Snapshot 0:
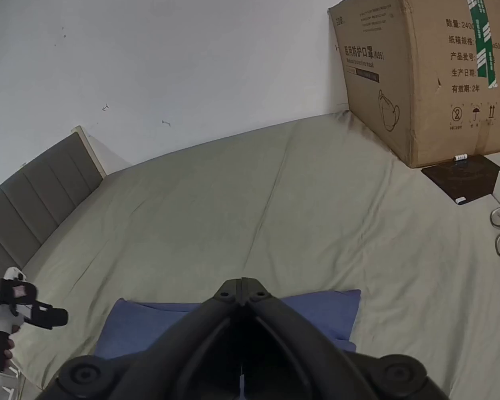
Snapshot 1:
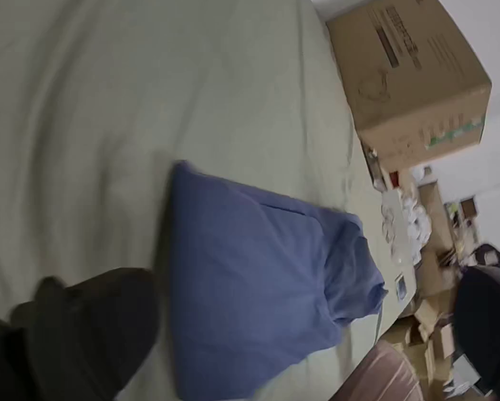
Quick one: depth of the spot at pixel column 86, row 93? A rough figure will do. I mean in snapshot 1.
170 millimetres
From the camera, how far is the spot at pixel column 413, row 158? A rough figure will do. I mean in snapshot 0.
501 millimetres
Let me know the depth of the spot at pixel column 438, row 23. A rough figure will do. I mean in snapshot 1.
667 millimetres
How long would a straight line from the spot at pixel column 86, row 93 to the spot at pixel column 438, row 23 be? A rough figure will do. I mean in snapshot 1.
1097 millimetres
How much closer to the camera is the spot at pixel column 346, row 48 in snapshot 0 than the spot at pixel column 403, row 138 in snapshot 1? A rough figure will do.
129 millimetres
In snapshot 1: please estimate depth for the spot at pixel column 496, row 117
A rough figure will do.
1631 millimetres
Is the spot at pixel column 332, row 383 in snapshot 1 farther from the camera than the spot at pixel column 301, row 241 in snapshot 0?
no
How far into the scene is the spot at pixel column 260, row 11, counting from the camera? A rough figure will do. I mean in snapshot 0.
770 millimetres
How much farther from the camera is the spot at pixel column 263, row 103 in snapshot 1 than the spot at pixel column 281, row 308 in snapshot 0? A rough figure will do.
290 millimetres
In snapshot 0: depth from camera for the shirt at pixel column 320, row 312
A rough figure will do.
301 millimetres
